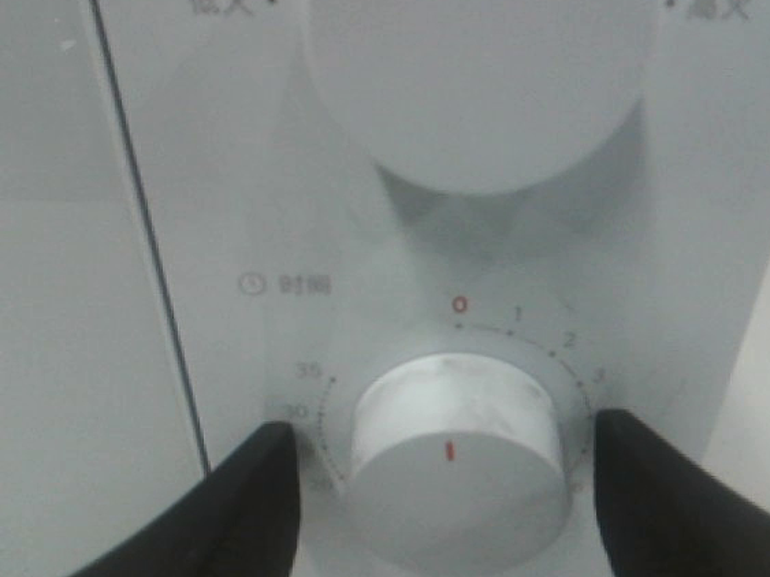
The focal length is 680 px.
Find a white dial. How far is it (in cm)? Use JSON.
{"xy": [457, 491], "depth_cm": 10.4}
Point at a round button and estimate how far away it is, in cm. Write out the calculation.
Location: (475, 88)
Edge pixels: (316, 86), (640, 86)
Size in pixels = 640 − 316 = 324 px
Actual size ≈ 3.5 cm
Distance = focal length × actual size ÷ size in pixels = 680 × 3.5 ÷ 324 = 7.3 cm
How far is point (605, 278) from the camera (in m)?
0.104
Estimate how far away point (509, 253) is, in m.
0.101
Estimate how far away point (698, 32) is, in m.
0.085
